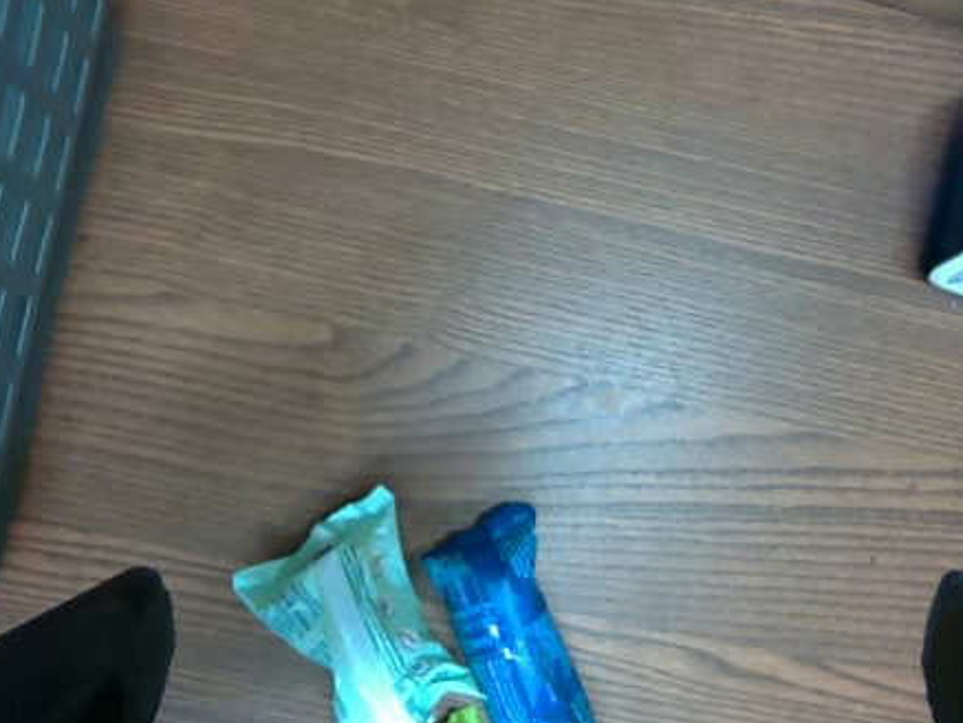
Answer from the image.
To grasp the green packet at (331, 598), the jaws have to slide left.
Counting only the direction the gripper points, the green packet at (331, 598) is ahead of the jaw tips by 16 cm.
In the gripper's forward direction, the gap from the tips to the blue snack packet at (479, 565) measures 19 cm.
In the left-right direction, the blue snack packet at (479, 565) is displaced from the claw by 3 cm left.
